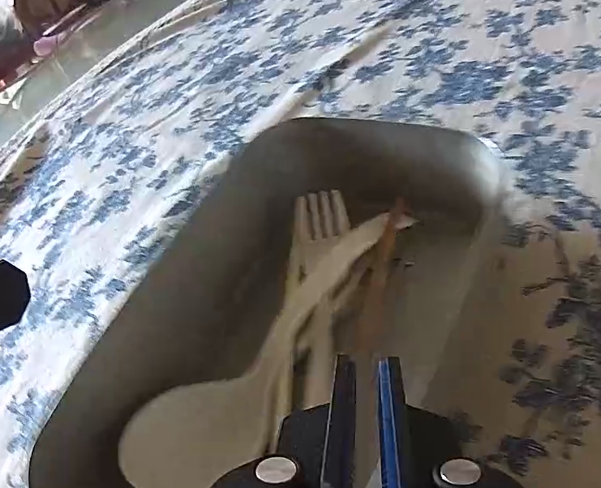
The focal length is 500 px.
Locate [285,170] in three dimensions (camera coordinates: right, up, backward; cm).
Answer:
(-0.8, 3.7, -25.1)

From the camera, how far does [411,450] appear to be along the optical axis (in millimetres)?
85

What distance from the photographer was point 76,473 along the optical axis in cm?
16.5

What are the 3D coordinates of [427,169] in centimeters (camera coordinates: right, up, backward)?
(5.7, 3.4, -22.1)

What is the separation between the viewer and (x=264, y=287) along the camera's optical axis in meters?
0.245

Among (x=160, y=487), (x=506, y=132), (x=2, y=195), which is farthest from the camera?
(x=2, y=195)

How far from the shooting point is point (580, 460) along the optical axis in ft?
0.477

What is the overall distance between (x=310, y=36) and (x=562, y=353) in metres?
0.373

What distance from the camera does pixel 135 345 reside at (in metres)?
0.194

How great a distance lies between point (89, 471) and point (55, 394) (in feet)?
0.284

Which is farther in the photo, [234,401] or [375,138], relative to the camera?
[375,138]

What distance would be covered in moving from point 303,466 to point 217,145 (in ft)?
0.958

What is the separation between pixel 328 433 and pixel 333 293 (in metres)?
0.128

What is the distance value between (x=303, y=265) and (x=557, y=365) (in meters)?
0.123

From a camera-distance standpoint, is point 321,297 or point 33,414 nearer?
point 321,297

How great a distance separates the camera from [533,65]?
0.317 m

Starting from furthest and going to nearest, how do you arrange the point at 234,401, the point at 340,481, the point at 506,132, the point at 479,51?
1. the point at 479,51
2. the point at 506,132
3. the point at 234,401
4. the point at 340,481

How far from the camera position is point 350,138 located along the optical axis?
23.4cm

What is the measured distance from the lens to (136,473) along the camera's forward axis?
0.171 meters

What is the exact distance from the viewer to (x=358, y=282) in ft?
0.743

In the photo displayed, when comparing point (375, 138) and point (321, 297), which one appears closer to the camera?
point (321, 297)

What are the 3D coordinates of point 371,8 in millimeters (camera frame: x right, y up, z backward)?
(65, 236, -458)

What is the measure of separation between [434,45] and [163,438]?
1.121 feet
